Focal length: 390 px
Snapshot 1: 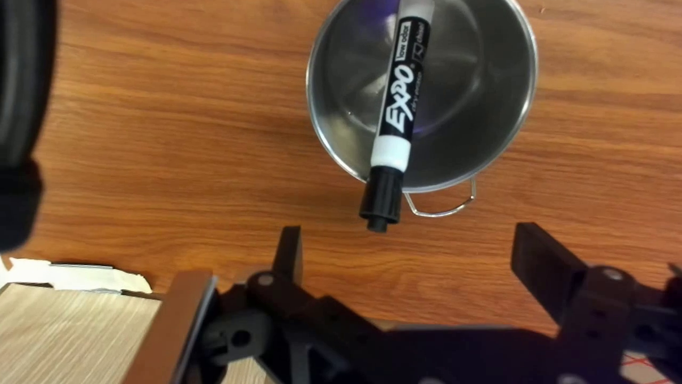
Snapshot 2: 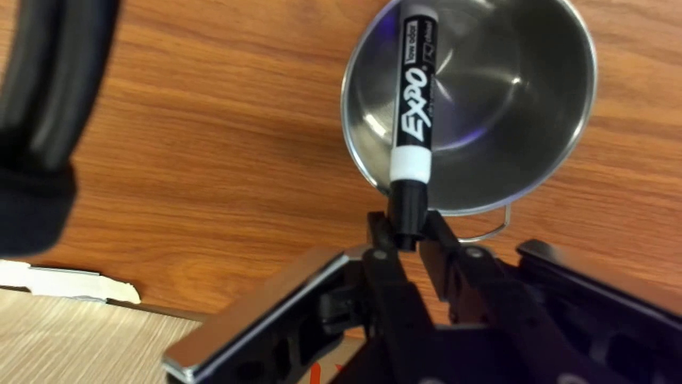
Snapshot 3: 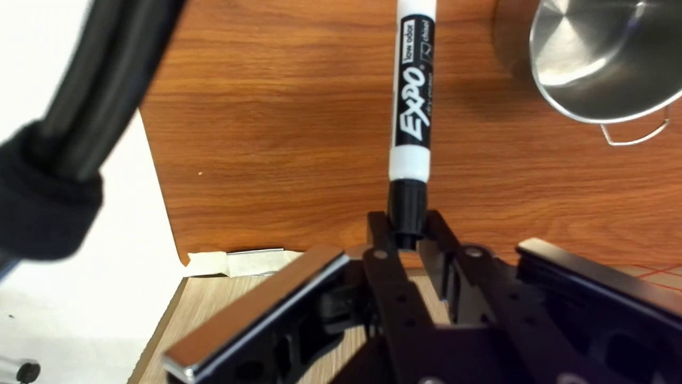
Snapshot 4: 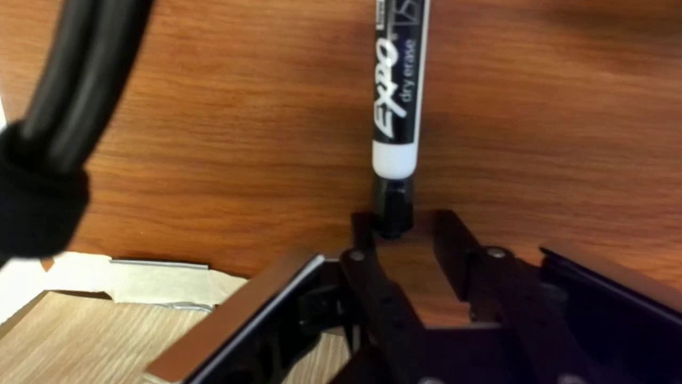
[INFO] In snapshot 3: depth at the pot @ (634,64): 238 millimeters
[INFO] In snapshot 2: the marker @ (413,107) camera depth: 161 millimeters
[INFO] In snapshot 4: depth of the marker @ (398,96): 131 millimeters
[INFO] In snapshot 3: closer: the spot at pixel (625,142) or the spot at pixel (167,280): the spot at pixel (625,142)
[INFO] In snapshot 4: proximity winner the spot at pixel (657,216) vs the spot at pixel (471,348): the spot at pixel (471,348)
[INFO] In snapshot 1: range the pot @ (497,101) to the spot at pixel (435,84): 47 millimeters
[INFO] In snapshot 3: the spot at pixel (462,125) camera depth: 278 millimeters
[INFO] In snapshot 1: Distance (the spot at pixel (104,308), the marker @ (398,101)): 281 millimeters
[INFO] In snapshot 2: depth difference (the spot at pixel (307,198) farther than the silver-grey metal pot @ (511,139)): 51 millimeters
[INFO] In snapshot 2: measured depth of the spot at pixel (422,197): 160 millimeters
